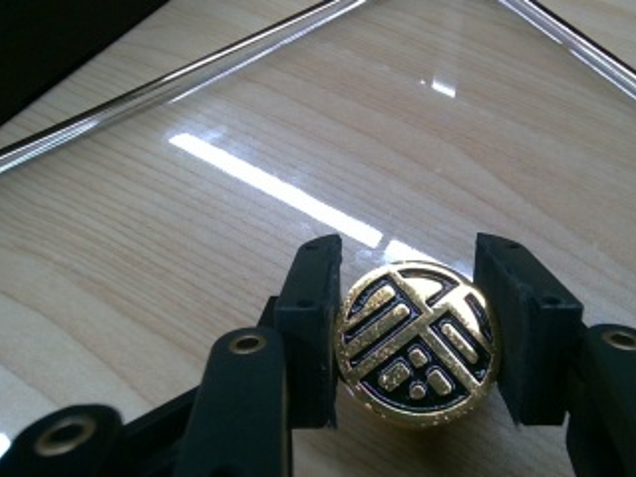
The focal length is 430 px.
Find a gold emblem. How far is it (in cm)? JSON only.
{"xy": [416, 346], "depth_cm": 7.8}
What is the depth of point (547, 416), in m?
0.07
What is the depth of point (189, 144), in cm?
14.4
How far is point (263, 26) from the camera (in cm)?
17.2
